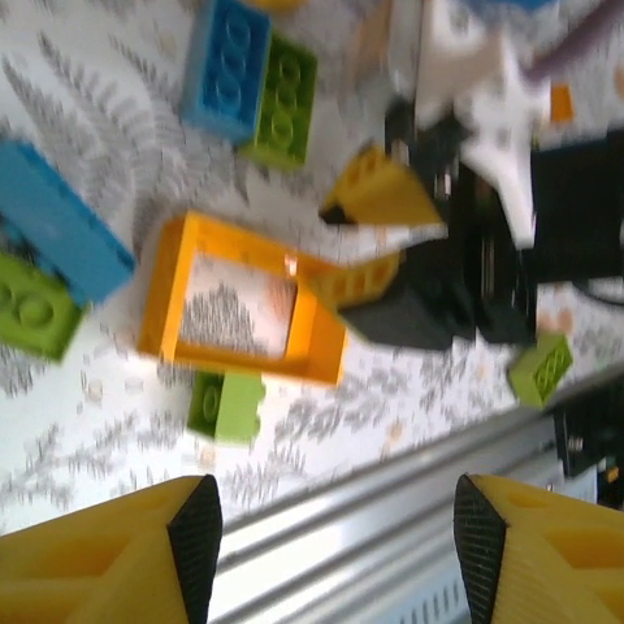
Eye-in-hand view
[request] Suppose the studded blue brick at (233, 33) were carried across to the other side of the gripper. Would the gripper then be to the right of it, as the camera sees it?
(A) no (B) yes
[reply] A
[request] Using screen coordinates where y increases downward, is the dy needed to move a cursor from the orange lego at (311, 358) to the studded blue brick at (233, 33) positive or negative?
(A) positive (B) negative
[reply] B
